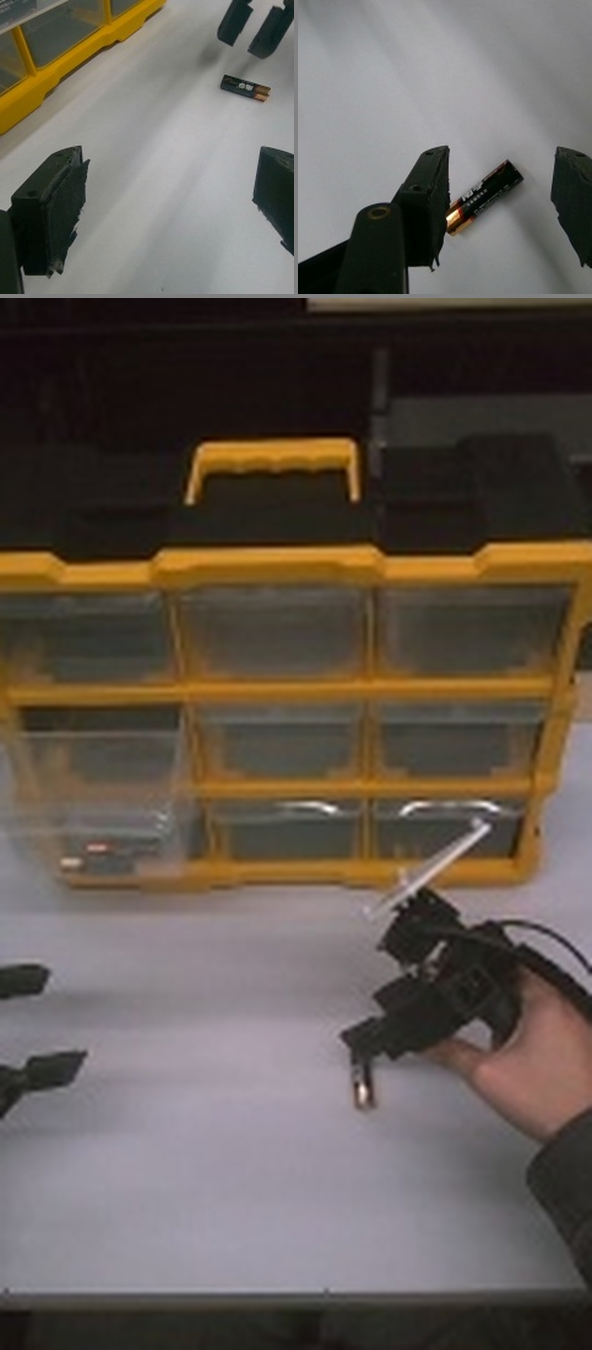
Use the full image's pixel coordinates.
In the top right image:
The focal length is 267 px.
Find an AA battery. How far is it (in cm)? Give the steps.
Position in the image: (483, 197)
Edge pixels: (472, 188), (487, 206)
Size in pixels = √((487 - 472)² + (206 - 188)²) = 23 px
Real size ≈ 1.2 cm
Depth = focal length · real size / size in pixels = 267 · 1.2 / 23 = 13.9 cm
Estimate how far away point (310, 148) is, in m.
0.184
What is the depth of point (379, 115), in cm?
17.7
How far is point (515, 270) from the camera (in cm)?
13.6
